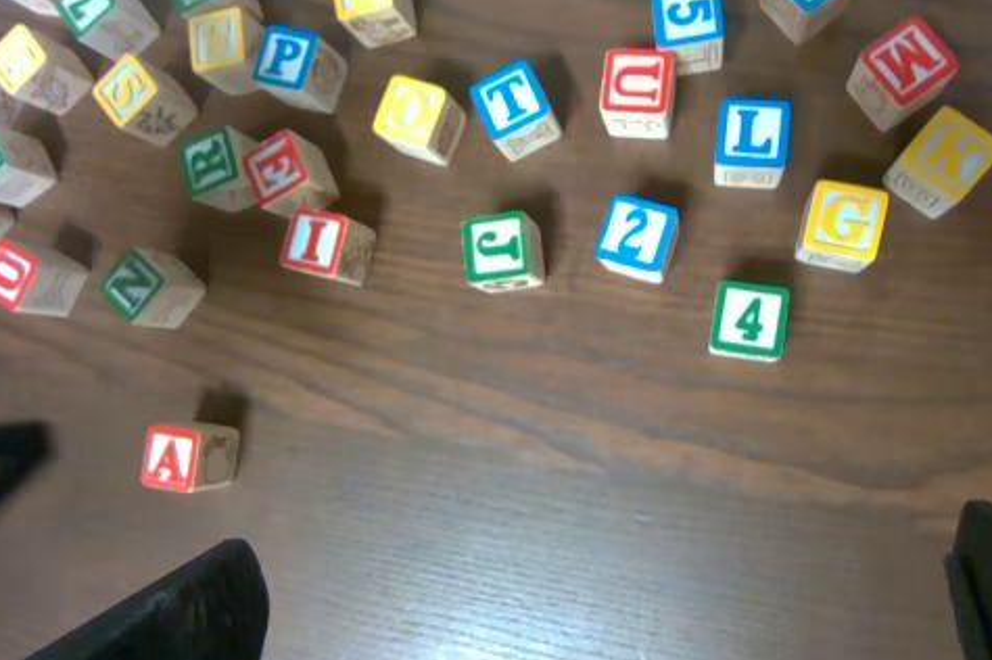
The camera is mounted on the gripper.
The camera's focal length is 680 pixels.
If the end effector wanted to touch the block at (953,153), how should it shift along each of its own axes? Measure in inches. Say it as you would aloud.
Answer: right: six inches, then up: one inch, then forward: eight inches
